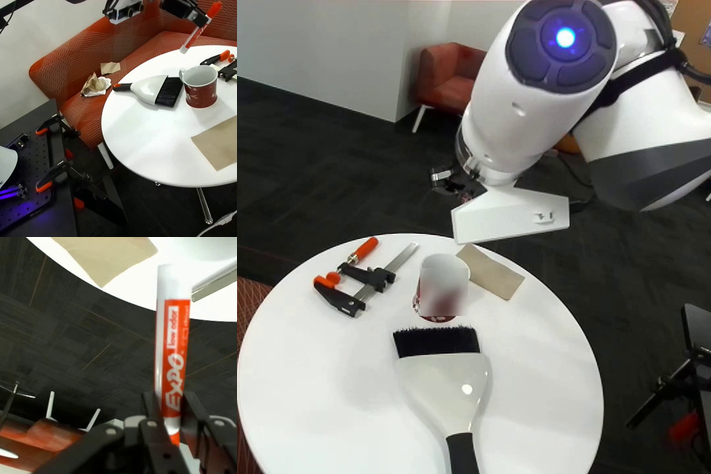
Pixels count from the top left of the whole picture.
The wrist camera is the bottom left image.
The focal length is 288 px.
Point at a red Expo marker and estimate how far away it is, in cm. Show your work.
Position in the image: (175, 335)
Endpoints: (154, 354), (187, 355)
Size in pixels = √((187 - 154)² + (355 - 354)²) = 33 px
True size ≈ 1.7 cm
Depth = focal length × true size / size in pixels = 288 × 1.7 / 33 = 14.8 cm
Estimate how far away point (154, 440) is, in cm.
11.3
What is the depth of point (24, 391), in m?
4.52
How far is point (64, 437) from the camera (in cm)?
465.2
